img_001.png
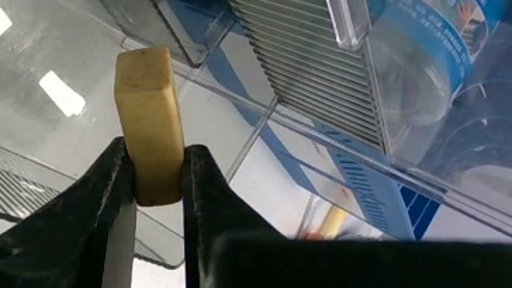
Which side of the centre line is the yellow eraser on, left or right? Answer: Left.
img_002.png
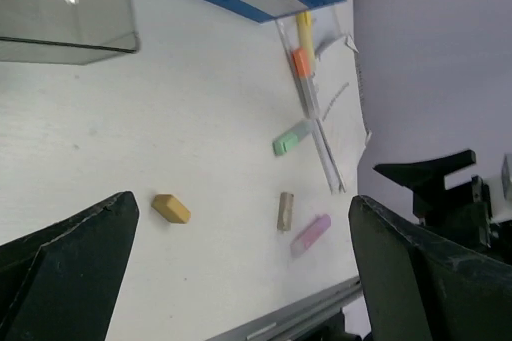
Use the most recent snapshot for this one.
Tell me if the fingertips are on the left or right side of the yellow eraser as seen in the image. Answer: Right.
